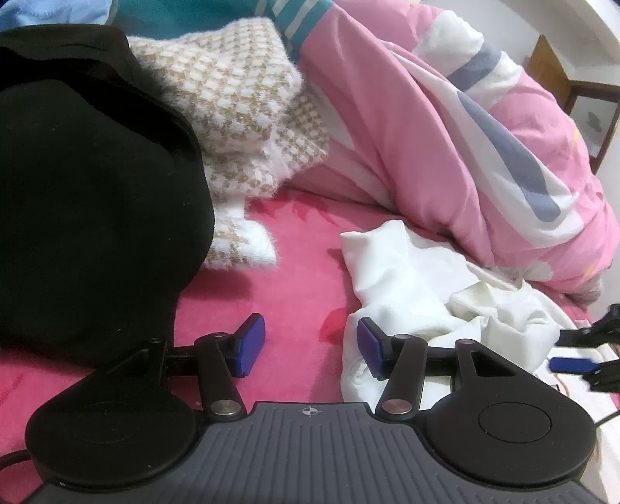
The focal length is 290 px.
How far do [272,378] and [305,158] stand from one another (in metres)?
0.218

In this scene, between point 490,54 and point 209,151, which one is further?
point 490,54

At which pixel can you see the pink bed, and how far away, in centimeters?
[294, 278], 21.2 centimeters

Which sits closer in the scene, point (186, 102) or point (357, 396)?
point (357, 396)

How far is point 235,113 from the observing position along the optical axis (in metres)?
0.162

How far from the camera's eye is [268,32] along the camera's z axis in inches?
7.62

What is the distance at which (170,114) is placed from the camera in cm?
13.3

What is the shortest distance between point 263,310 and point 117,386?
0.114 m

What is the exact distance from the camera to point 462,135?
0.286 meters

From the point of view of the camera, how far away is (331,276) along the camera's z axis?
23.3 cm

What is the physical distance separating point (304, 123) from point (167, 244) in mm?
230

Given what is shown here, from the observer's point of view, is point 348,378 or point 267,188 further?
point 267,188

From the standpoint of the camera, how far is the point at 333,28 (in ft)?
0.707

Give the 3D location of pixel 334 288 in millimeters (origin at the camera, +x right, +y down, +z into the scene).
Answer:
(17, 26, 223)

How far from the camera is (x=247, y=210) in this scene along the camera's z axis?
26.7 cm

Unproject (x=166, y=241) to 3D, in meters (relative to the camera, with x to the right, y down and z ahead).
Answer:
(-0.060, -0.006, 0.109)

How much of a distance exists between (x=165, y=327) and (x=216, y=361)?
0.049 metres

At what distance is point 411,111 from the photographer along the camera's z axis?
0.856 ft
